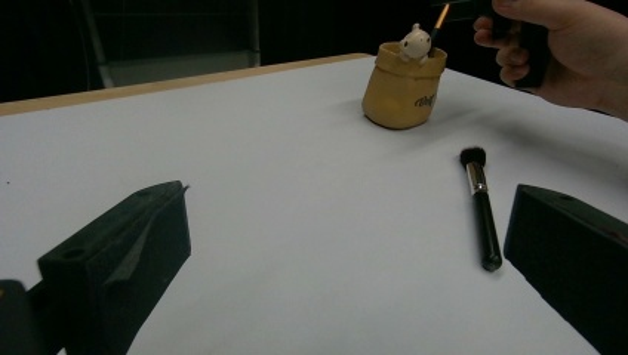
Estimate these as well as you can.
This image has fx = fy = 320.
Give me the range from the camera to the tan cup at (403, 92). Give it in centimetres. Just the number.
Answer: 33.4
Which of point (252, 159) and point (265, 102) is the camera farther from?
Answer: point (265, 102)
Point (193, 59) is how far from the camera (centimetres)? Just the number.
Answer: 165.2
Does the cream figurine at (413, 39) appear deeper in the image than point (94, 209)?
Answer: Yes.
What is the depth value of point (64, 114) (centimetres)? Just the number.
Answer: 33.3
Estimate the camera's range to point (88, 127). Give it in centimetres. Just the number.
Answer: 31.3
